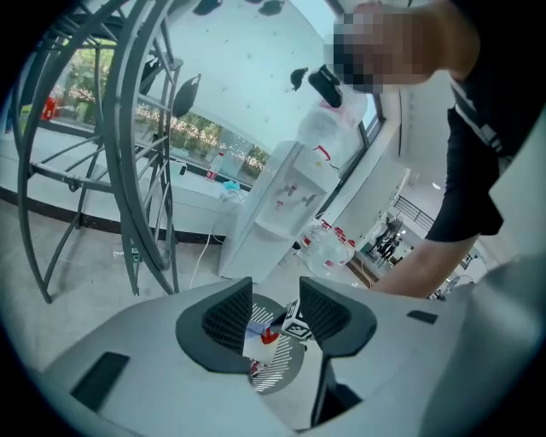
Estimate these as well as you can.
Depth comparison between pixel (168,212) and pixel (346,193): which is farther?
pixel (346,193)

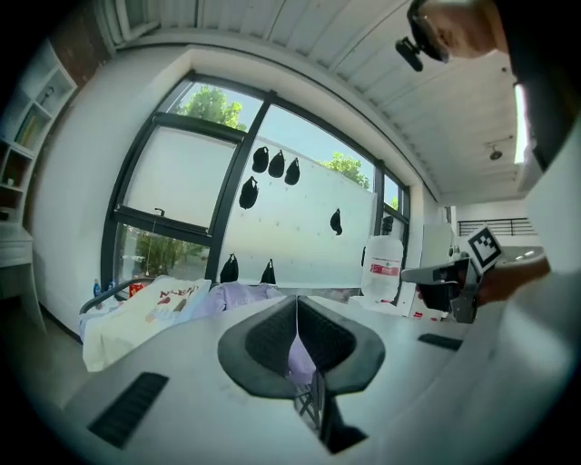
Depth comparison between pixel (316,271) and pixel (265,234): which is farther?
pixel (316,271)

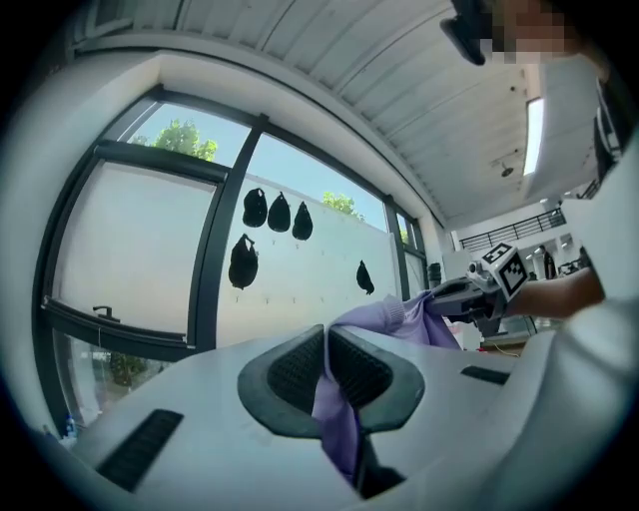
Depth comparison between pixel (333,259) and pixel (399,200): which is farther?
pixel (399,200)

